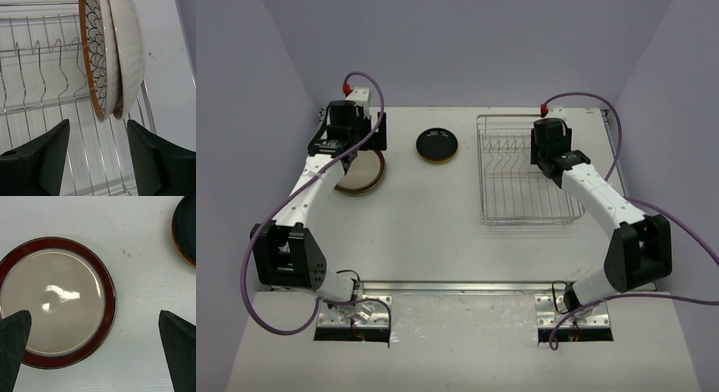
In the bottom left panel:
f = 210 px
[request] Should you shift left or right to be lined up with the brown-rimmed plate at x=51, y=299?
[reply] left
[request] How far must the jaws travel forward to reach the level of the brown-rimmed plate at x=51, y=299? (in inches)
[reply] approx. 5.2 in
